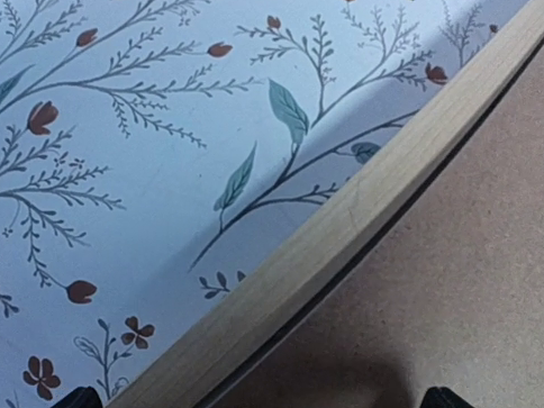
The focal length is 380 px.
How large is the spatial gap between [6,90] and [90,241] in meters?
0.085

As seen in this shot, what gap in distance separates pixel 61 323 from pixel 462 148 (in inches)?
6.32

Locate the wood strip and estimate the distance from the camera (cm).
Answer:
[354, 215], 11.6 cm

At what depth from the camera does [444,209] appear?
0.392 ft

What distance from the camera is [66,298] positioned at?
12.6 centimetres

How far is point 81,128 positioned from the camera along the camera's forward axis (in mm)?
139

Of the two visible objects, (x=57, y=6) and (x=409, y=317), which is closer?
(x=409, y=317)

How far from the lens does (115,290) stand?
12.8cm

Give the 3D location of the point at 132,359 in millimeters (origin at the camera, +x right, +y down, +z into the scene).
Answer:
(-50, 56, 124)

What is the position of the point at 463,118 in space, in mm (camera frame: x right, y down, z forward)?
(71, -32, 128)

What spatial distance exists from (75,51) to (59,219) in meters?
0.076

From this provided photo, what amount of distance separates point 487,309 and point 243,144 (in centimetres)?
10.5

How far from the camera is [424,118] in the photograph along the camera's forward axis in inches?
4.96

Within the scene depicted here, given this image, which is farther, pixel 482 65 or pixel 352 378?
pixel 482 65

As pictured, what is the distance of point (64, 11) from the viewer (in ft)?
0.492

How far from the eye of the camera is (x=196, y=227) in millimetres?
135

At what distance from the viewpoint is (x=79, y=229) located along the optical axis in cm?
13.1
